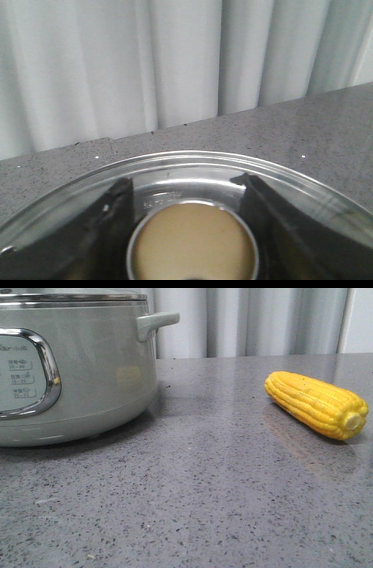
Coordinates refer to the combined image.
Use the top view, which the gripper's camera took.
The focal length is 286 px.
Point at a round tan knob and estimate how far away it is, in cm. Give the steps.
Location: (192, 245)
Edges: (130, 239), (254, 239)
Size in pixels = 254 − 130 = 124 px
Physical size ≈ 3.8 cm
Depth = focal length × physical size / size in pixels = 286 × 3.8 / 124 = 8.8 cm
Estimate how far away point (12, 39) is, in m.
0.38
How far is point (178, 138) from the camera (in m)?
0.48
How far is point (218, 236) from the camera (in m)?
0.09
